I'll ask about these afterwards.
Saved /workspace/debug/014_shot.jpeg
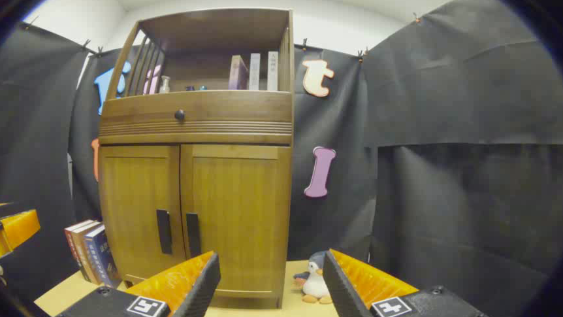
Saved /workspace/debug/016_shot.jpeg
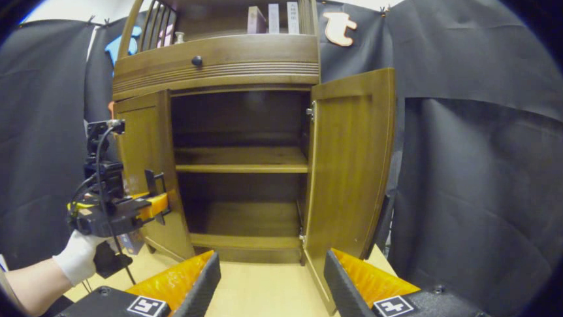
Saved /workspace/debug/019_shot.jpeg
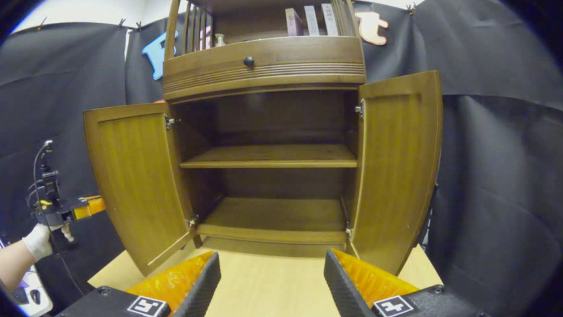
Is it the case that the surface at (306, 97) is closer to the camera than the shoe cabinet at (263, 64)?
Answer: No
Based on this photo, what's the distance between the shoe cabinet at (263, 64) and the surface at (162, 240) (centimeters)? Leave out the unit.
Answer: 62.4
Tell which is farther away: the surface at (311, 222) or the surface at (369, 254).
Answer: surface at (311, 222)
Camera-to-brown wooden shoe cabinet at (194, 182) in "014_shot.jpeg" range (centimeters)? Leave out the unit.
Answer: 48.1
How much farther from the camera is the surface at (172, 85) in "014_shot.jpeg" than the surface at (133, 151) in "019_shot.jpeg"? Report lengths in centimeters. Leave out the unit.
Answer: 40.0
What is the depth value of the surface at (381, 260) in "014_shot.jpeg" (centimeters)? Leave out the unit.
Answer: 92.5
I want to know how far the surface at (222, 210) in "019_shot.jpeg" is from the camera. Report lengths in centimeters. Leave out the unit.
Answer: 83.4
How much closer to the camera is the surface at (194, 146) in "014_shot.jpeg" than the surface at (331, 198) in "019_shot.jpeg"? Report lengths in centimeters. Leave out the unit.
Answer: 45.0
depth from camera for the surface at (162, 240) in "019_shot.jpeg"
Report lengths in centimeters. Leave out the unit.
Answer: 50.4
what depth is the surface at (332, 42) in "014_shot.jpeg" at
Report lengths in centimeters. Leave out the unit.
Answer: 120.2
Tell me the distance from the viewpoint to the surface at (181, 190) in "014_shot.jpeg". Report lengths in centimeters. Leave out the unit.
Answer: 47.6
